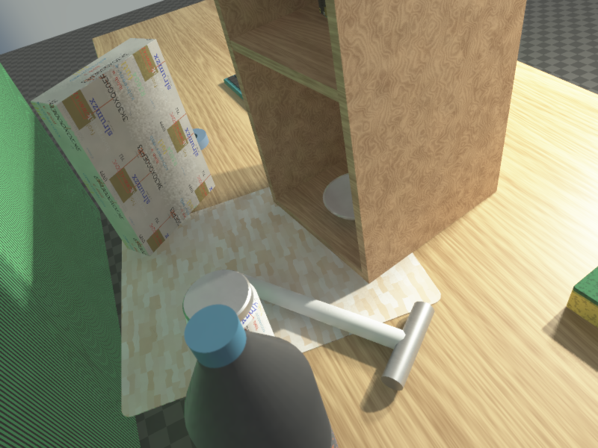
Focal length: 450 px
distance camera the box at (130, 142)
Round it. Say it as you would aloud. sixty-six centimetres
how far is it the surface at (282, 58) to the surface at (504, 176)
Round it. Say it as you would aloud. forty-three centimetres
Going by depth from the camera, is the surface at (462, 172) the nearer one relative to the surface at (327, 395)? no
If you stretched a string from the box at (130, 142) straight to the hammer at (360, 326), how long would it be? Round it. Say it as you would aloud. forty-two centimetres
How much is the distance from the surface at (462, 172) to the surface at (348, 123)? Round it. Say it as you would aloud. twenty-five centimetres
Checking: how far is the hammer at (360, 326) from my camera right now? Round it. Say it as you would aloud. fifty-five centimetres
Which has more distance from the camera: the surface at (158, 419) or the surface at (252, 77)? the surface at (158, 419)
